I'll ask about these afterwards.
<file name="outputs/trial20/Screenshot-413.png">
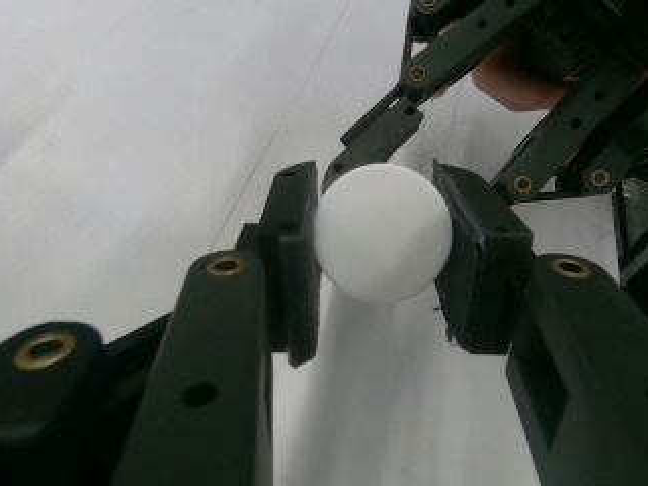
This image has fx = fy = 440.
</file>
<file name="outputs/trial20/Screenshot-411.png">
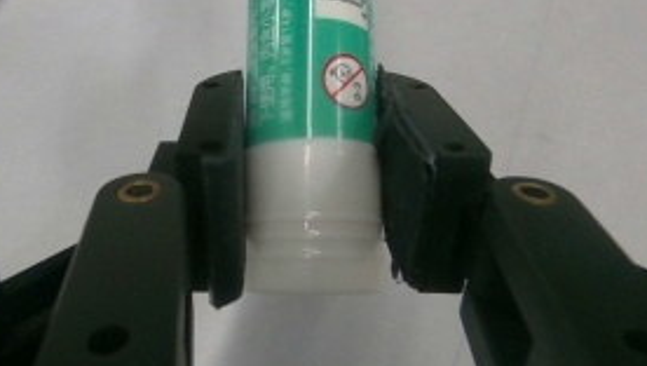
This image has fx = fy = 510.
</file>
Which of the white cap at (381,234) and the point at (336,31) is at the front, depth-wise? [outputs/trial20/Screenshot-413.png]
The white cap at (381,234) is nearer.
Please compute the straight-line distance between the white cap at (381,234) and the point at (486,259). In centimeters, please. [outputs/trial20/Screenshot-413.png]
2.2 cm or so.
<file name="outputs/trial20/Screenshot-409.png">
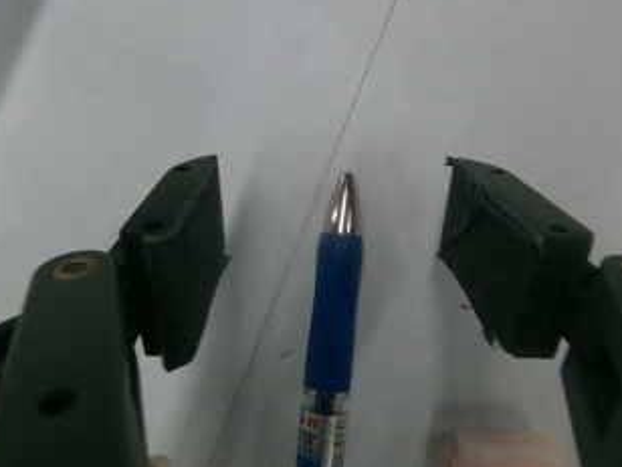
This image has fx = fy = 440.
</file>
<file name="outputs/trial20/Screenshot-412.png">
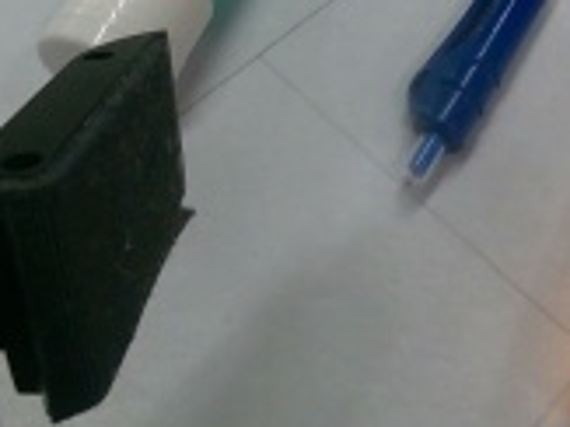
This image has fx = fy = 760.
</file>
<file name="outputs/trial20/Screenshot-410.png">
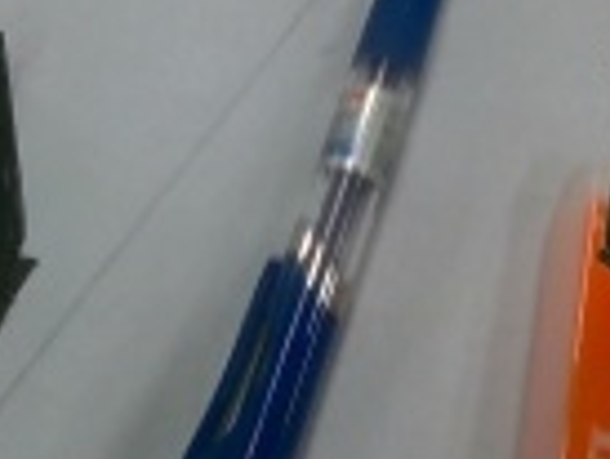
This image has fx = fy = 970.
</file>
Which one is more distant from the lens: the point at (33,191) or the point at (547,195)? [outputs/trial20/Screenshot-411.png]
The point at (33,191), by depth.
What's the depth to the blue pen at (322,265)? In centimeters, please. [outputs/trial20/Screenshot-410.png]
It's about 15.1 cm away.
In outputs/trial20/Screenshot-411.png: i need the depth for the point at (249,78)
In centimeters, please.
Roughly 9.2 cm.
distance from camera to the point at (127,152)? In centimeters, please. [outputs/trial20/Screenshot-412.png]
About 9.3 cm.
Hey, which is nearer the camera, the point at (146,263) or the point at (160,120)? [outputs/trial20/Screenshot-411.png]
The point at (146,263) is nearer the lens.
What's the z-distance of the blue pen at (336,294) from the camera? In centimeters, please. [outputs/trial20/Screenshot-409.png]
About 10.9 cm.
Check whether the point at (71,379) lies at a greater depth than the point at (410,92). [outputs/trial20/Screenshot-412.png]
No
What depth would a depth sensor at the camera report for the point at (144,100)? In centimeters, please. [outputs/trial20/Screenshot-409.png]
About 12.4 cm.
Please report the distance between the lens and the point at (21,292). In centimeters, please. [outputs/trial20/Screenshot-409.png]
11.8 cm.
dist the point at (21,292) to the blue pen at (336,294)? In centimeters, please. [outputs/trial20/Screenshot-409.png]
About 8.6 cm apart.
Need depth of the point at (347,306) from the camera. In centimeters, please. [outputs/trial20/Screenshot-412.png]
Approximately 14.3 cm.
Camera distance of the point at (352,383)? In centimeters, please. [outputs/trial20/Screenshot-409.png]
The point at (352,383) sits about 11.5 cm away.
